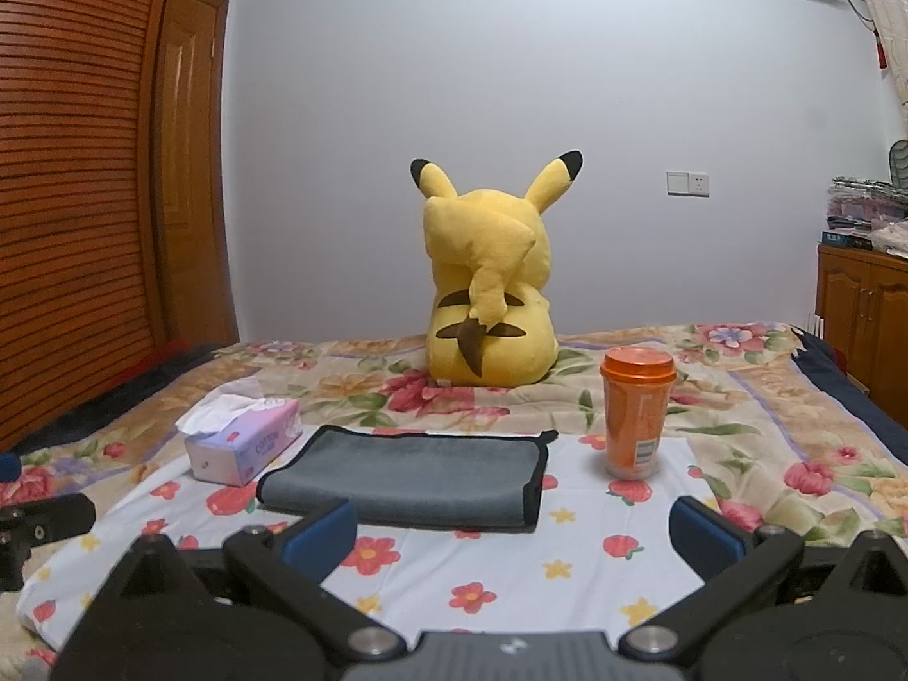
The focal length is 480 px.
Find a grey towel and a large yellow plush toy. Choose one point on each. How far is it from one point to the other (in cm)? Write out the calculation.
Grey towel: pixel (482, 483), depth: about 47.5 cm
Large yellow plush toy: pixel (489, 335), depth: about 78.6 cm
Gap in the image plane: about 18.4 cm
Depth gap = 78.6 - 47.5 = 31.1 cm
Total distance = sqrt(gap in the image plane^2 + depth gap^2) = sqrt(18.4^2 + 31.1^2) = 36.1 cm
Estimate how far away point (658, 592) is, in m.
0.334
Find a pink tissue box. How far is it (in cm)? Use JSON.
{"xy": [229, 456], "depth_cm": 46.9}
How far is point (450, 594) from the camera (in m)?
0.341
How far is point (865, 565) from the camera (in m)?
0.070
